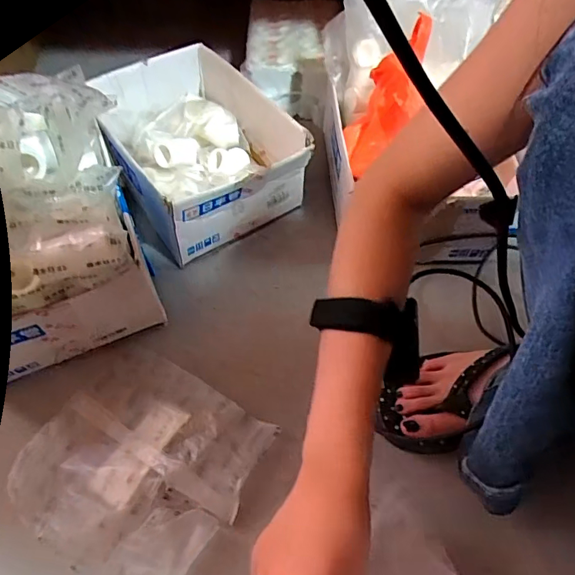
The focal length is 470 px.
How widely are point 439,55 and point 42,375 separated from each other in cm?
59.9

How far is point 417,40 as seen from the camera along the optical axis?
55.6 centimetres

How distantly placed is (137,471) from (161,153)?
385 millimetres

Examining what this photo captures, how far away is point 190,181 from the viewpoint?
0.59 meters

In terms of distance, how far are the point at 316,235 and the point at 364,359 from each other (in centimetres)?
35.7

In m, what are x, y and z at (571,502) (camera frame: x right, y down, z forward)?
(0.270, 0.204, 0.447)

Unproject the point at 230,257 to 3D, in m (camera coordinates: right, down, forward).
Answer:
(-0.073, -0.038, 0.610)

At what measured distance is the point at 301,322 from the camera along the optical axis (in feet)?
1.85

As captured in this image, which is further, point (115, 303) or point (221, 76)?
point (221, 76)

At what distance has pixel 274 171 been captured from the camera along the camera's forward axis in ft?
1.86

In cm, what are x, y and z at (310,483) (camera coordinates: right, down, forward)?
(1.6, 13.4, 32.1)

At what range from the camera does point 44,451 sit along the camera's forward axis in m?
0.44

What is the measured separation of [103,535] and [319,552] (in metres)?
0.22

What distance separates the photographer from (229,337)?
550 mm

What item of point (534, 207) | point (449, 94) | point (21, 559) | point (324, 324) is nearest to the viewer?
point (534, 207)

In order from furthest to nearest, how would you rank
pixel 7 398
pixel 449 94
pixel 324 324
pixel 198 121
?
1. pixel 198 121
2. pixel 7 398
3. pixel 324 324
4. pixel 449 94

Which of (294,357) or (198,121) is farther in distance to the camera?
(198,121)

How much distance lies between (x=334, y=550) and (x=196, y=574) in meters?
0.16

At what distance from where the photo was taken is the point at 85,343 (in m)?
0.50

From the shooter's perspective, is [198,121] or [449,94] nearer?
[449,94]

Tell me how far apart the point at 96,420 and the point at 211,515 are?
0.476ft

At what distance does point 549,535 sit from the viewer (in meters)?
0.44

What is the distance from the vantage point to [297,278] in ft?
1.96
